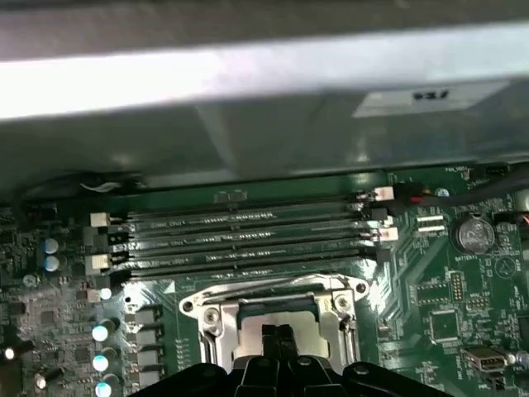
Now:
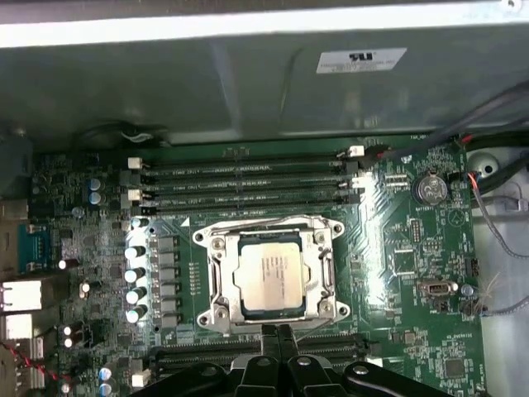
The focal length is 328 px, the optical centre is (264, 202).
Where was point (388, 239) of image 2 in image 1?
[423, 298]
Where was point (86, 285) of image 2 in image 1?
[41, 380]
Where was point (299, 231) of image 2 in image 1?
[314, 296]
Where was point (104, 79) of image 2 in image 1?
[23, 136]
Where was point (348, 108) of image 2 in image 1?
[380, 148]
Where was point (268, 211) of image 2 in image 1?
[273, 269]
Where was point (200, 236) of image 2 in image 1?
[189, 304]
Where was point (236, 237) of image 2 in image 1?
[235, 306]
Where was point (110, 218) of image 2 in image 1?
[73, 286]
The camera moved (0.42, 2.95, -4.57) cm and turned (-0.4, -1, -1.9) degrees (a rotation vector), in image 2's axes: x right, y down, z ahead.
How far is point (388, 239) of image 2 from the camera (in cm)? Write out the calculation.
In image 1: (423, 298)
Lens distortion: small
Corrected for the turn = (423, 298) rotated by (0.4, 1, 1.9) degrees = (427, 302)
Disparity in y = 302 − 239 = 63 px
Pixels from centre = 302 − 202 = 100 px
Depth = (focal length × move down − pixels from centre × move ahead) / disparity = (328 × 2.95 − 100 × (-4.57)) / 63 = (967.6 − (-457)) / 63 = 1424.6 / 63 = 22.6 cm
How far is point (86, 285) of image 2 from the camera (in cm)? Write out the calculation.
In image 1: (41, 380)
Lens distortion: small
Corrected for the turn = (41, 380) rotated by (0.4, 1, 1.9) degrees = (44, 368)
Disparity in y = 368 − 285 = 83 px
Pixels from centre = 368 − 202 = 166 px
Depth = (focal length × move down − pixels from centre × move ahead) / disparity = (328 × 2.95 − 166 × (-4.57)) / 83 = (967.6 − (-758.62)) / 83 = 1726.22 / 83 = 20.8 cm
